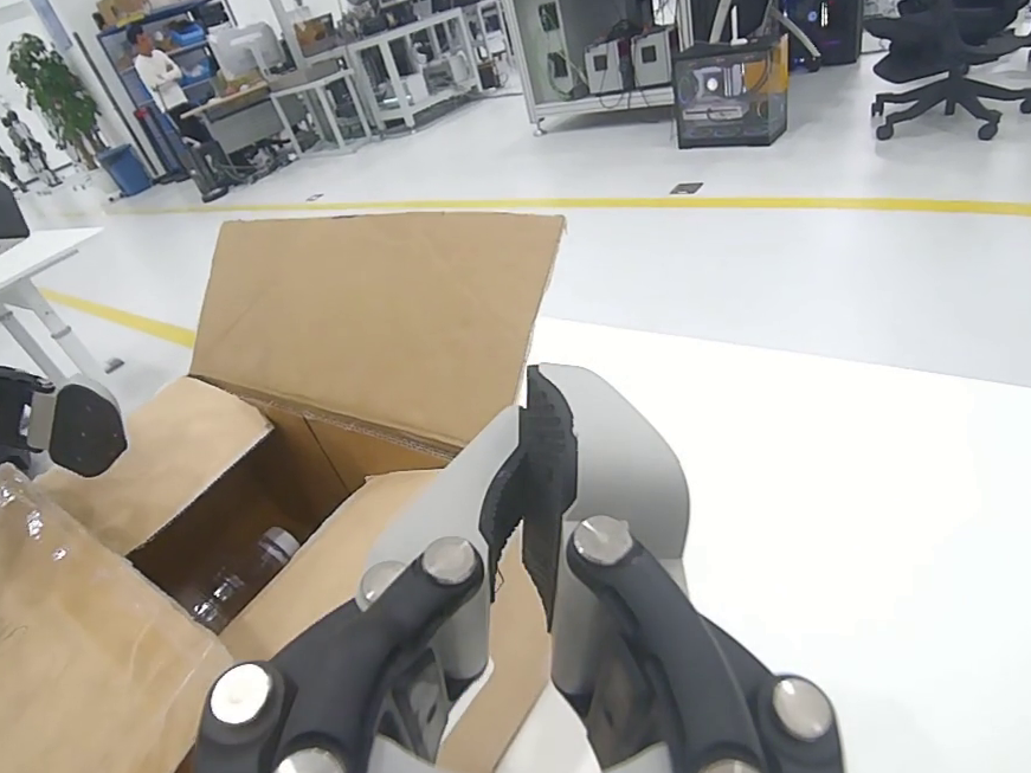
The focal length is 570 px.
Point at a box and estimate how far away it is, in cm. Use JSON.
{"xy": [730, 91], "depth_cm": 228.1}
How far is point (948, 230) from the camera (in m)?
1.580
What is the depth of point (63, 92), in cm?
424.6
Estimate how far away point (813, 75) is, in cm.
292.2
